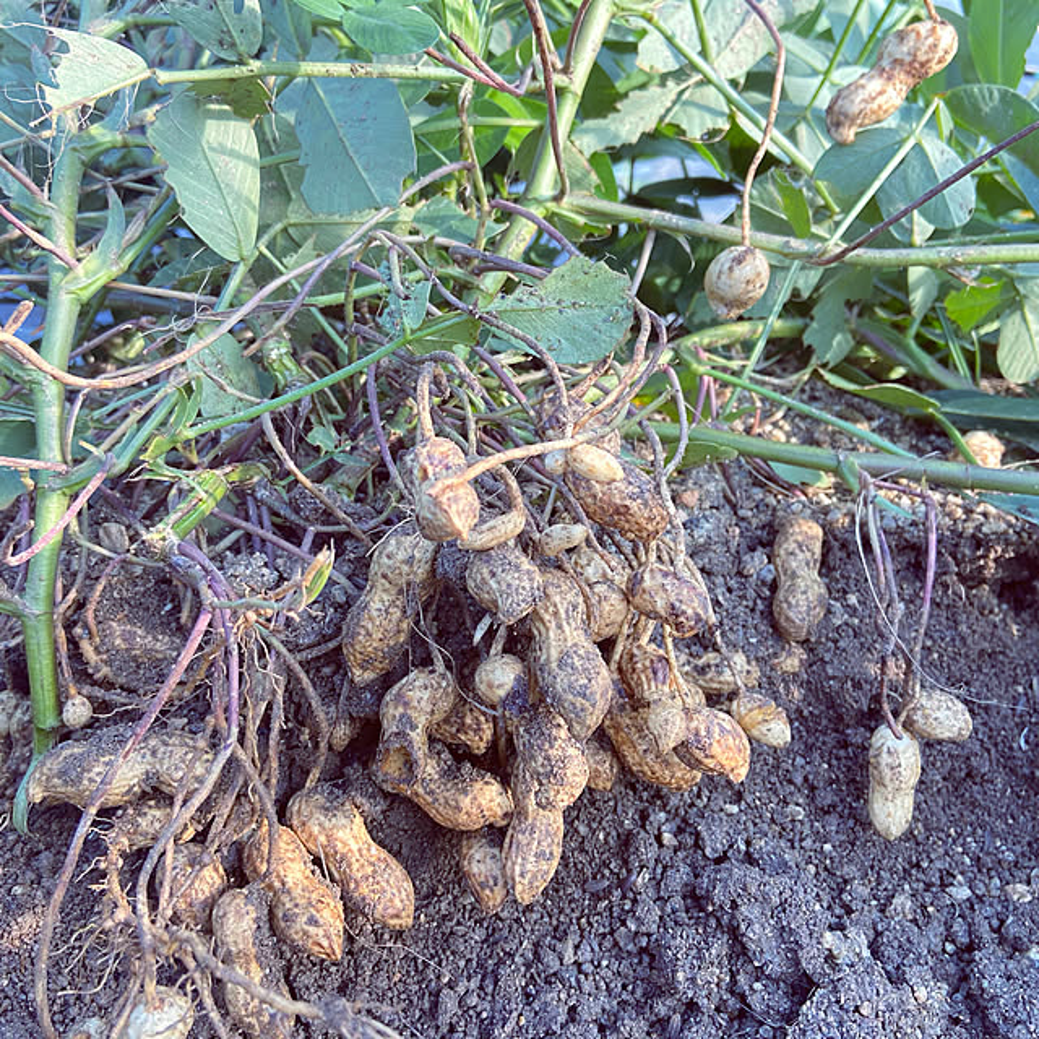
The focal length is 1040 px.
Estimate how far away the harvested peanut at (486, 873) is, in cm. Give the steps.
Opposite edges: (475, 832), (489, 915)
Physical size ≈ 2.0 cm
Size in pixels = √((489 - 475)² + (915 - 832)²) = 84 px
Depth = focal length · physical size / size in pixels = 1040 · 2.0 / 84 = 24.8 cm
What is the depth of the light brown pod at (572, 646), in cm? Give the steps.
Opposite edges: (542, 571), (597, 728)
Physical size ≈ 3.7 cm
Size in pixels = √((597 - 542)² + (728 - 571)²) = 166 px
Depth = focal length · physical size / size in pixels = 1040 · 3.7 / 166 = 23.2 cm
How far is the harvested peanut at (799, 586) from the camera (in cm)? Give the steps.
Opposite edges: (799, 515), (799, 642)
Physical size ≈ 3.9 cm
Size in pixels = 642 - 515 = 127 px
Depth = focal length · physical size / size in pixels = 1040 · 3.9 / 127 = 31.9 cm
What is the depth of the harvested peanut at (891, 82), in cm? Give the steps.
Opposite edges: (827, 132), (950, 23)
Physical size ≈ 4.7 cm
Size in pixels = √((950 - 827)² + (132 - 23)²) = 164 px
Depth = focal length · physical size / size in pixels = 1040 · 4.7 / 164 = 29.8 cm
